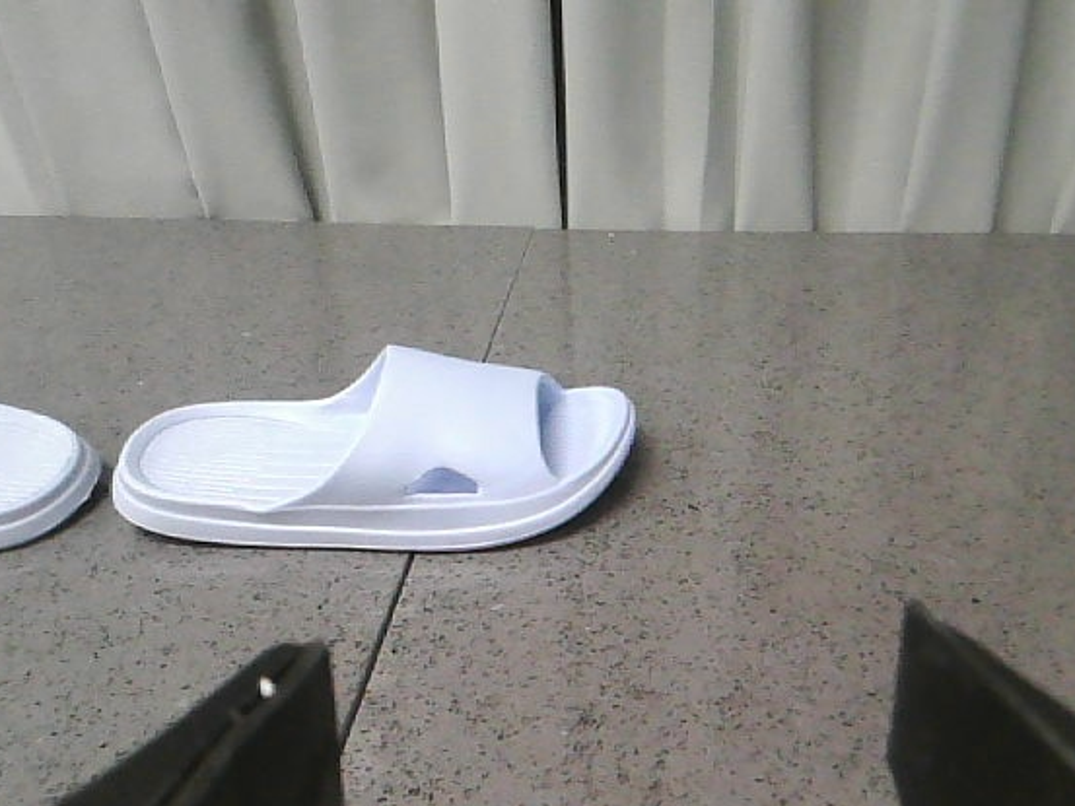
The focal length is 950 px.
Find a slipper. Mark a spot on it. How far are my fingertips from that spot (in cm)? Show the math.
Where the fingertips would meet: at (617, 706), depth ≈ 11.7 cm
Slipper: at (440, 451), depth ≈ 41.6 cm
Forward = object depth − fingertip depth = 41.6 − 11.7 = 29.9 cm
Right of the fingertips ≈ -6.9 cm
Down from the fingertips ≈ -2.9 cm
Total distance = √(forward² + right² + down²) = √(29.9² + (-6.9)² + (-2.9)²) = 30.8 cm
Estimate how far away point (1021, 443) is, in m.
0.490
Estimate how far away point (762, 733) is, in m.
0.338
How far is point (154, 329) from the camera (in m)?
0.612
